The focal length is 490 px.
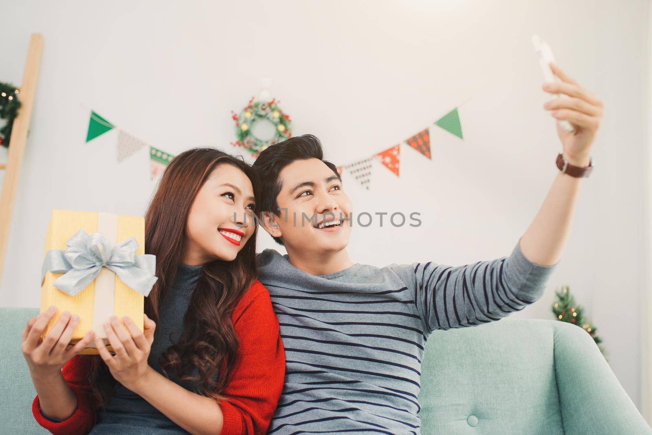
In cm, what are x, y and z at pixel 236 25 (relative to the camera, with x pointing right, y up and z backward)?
(-60, 127, -324)

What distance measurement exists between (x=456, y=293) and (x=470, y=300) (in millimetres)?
46

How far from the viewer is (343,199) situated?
1562 mm

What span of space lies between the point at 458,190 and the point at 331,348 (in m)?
2.11

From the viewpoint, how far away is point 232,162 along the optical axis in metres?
1.48

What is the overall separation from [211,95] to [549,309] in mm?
2572

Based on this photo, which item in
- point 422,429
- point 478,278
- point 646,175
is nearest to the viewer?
point 478,278

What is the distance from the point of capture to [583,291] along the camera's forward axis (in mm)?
3064

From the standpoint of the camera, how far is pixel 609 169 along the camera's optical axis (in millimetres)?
2977

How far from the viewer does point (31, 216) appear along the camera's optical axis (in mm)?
3053

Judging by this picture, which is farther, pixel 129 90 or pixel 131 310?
pixel 129 90

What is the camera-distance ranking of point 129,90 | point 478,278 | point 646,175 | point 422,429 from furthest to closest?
point 129,90 > point 646,175 > point 422,429 > point 478,278

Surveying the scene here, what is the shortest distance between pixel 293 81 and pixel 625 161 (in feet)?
6.90

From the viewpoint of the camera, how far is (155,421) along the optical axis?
47.2 inches

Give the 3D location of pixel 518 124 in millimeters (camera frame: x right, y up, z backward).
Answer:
(1250, 606, -3170)

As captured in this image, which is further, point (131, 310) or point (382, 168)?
point (382, 168)

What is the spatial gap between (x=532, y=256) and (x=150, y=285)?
81 centimetres

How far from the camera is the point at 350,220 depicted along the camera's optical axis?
1562 millimetres

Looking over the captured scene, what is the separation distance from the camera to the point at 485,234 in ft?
10.3

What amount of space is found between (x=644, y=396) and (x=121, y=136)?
3371 mm

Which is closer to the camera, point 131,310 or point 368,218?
point 131,310

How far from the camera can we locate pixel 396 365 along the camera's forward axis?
1298 mm

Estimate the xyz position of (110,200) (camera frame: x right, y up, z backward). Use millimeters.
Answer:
(-1360, 107, -3072)
